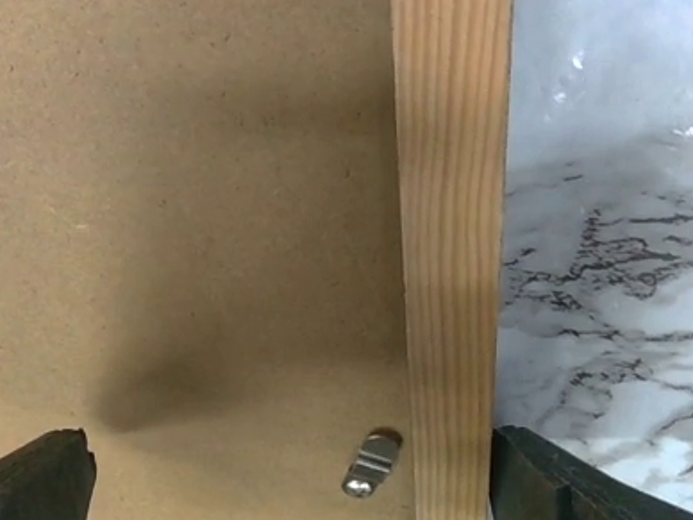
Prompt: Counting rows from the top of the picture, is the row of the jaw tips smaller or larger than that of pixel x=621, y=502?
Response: smaller

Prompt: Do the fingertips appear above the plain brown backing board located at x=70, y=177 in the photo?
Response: nope

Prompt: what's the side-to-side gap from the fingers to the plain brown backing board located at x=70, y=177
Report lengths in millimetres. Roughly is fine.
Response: left by 40 millimetres

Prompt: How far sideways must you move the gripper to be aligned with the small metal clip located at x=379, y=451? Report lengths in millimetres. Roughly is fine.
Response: right by 20 millimetres

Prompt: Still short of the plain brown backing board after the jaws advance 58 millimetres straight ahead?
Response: nope

